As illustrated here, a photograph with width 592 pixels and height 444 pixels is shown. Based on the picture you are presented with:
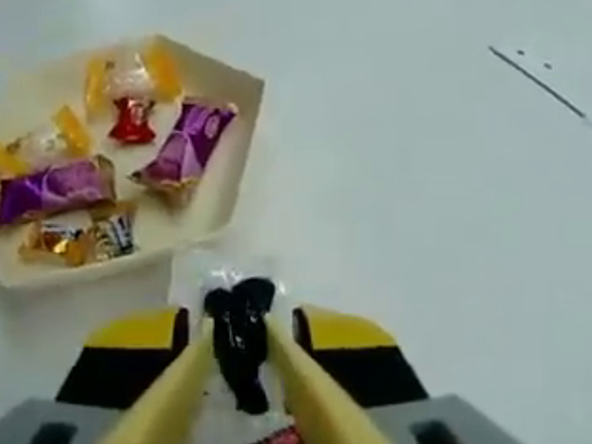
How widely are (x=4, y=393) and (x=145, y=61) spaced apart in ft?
0.81

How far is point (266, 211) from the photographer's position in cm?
22.9

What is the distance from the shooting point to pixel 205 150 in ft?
0.77

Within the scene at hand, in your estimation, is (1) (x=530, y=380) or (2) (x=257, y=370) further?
(1) (x=530, y=380)

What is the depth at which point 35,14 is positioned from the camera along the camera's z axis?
15.04 inches

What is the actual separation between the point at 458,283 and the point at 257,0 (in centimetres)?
35.9

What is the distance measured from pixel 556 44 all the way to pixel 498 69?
5.82 inches

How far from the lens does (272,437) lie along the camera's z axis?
149 millimetres

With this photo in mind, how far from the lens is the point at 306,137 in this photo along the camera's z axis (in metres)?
0.27

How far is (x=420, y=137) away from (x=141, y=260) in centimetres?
20.1

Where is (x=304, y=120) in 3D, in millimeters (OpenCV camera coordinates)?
(7, -71, 276)

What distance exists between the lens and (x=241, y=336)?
0.12 meters

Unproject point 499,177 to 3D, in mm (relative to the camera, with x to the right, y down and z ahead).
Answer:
(142, -24, 252)

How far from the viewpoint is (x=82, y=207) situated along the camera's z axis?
209 mm

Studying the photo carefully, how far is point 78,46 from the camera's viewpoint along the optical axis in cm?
33.1

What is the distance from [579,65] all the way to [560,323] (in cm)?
33.4

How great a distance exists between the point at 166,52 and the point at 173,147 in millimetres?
105

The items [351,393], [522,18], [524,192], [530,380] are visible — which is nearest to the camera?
[351,393]

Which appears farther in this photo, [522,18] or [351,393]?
[522,18]

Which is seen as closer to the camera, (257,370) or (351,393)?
(351,393)

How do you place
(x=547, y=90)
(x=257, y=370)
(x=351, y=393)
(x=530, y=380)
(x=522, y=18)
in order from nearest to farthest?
(x=351, y=393)
(x=257, y=370)
(x=530, y=380)
(x=547, y=90)
(x=522, y=18)

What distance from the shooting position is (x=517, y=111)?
0.30 metres

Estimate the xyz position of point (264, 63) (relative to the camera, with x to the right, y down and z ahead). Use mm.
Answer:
(-25, -133, 318)
